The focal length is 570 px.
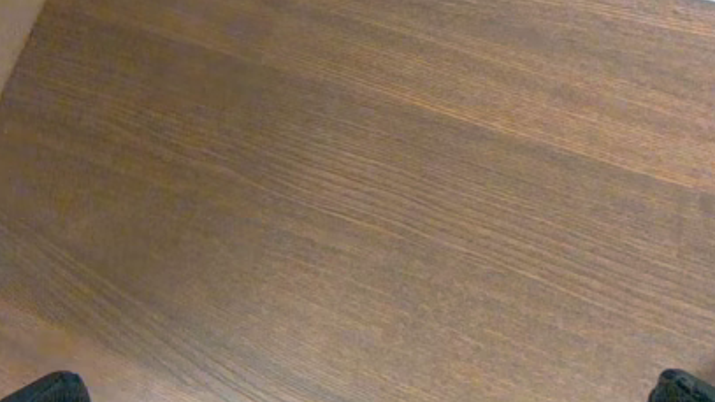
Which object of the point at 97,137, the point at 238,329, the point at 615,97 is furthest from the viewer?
the point at 97,137

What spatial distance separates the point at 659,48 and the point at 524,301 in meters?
0.223

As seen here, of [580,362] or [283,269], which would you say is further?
[283,269]

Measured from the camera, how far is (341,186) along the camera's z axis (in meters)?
0.469

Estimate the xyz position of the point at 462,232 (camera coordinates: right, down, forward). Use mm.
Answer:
(82, 24, 438)

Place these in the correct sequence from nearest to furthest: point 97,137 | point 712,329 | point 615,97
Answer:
1. point 712,329
2. point 615,97
3. point 97,137

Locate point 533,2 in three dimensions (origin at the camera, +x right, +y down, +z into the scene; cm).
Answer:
(14.5, -16.3, 46.3)

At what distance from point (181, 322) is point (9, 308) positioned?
0.172m

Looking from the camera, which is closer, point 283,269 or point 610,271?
point 610,271

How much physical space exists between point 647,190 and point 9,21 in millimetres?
595

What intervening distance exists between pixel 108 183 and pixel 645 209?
1.482 ft

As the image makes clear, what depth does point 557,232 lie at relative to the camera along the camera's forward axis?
422 millimetres

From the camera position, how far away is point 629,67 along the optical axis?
43.4 cm

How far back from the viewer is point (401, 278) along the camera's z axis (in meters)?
0.442

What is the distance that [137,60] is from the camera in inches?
21.35

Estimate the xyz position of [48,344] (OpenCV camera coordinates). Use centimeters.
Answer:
(-26.9, 12.6, 50.3)

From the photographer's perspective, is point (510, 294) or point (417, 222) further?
point (417, 222)

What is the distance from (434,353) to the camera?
1.394 ft

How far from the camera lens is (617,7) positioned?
0.446 meters

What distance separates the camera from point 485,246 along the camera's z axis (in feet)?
1.418

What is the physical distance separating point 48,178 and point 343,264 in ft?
0.978

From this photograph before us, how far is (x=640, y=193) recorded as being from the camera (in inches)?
16.30

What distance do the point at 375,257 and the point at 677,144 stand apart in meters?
0.243
